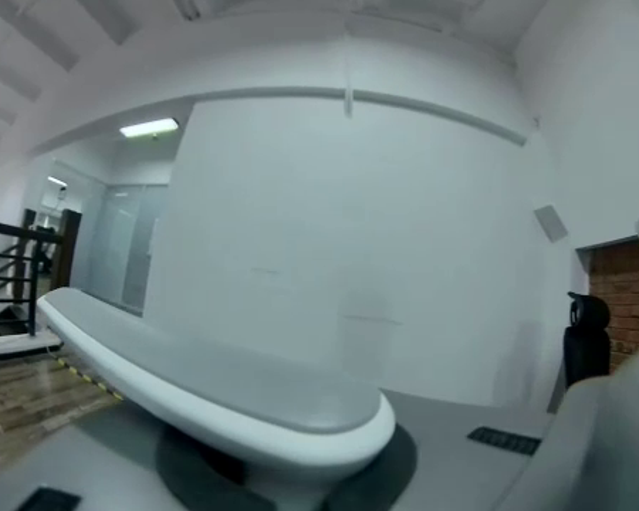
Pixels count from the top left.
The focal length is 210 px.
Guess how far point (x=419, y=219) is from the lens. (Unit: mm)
about 1035 mm

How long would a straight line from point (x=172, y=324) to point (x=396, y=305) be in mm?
about 1140 mm

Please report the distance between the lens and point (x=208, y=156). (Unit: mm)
about 1065 mm

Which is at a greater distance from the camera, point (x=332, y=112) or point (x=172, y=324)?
point (x=332, y=112)

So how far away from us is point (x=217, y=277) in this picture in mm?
about 974 mm

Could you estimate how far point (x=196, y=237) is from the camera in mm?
about 999 mm

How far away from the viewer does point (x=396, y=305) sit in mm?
about 973 mm

